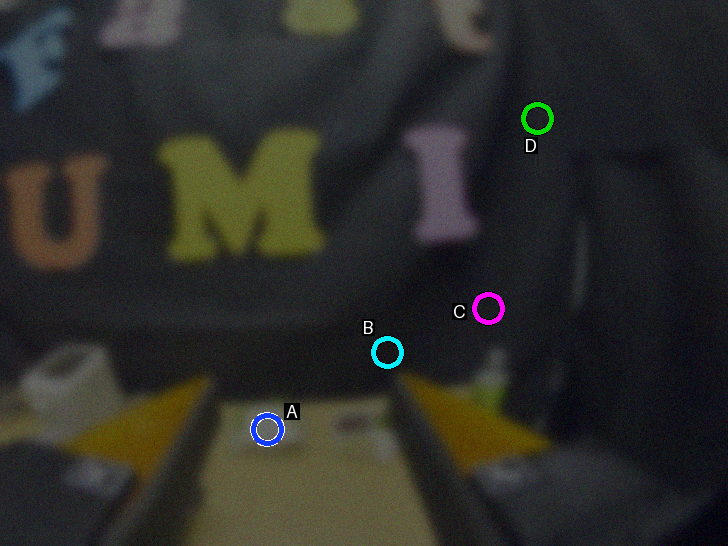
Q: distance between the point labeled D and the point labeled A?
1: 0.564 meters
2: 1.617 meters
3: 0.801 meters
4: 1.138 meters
4
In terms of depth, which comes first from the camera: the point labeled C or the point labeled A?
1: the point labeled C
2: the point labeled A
2
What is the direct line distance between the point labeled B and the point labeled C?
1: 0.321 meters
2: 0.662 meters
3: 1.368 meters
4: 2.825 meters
1
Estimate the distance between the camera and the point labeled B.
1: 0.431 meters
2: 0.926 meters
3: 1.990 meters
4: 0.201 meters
2
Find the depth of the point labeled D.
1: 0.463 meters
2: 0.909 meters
2
